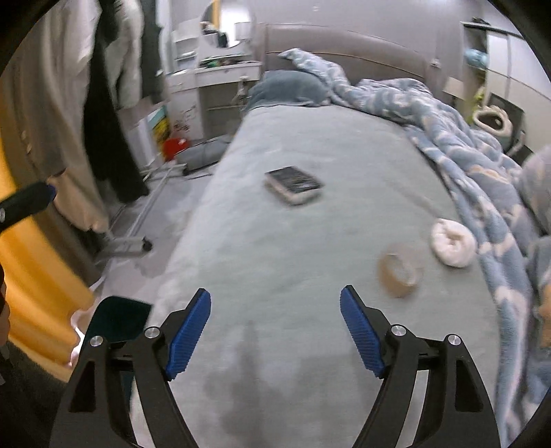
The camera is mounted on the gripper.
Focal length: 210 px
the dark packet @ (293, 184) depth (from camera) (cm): 28
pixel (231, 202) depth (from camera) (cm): 30
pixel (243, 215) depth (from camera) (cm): 27
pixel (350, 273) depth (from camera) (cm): 20
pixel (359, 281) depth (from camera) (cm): 19
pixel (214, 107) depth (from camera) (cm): 152
